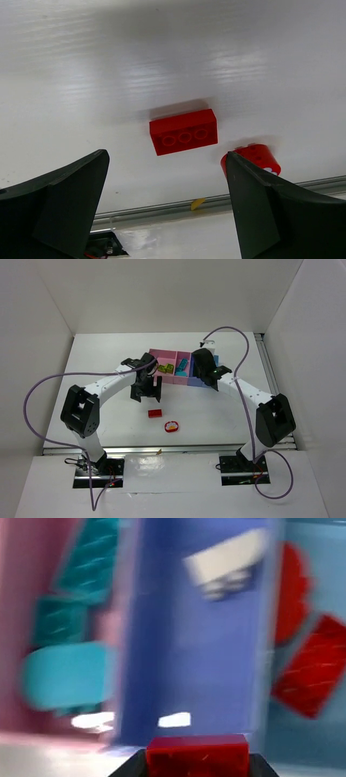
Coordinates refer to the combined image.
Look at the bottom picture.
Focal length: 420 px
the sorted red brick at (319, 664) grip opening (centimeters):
3
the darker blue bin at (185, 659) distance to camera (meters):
0.29
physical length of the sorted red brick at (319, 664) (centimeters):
6
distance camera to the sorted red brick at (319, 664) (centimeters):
26
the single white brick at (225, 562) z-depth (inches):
10
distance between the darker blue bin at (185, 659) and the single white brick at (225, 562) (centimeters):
7
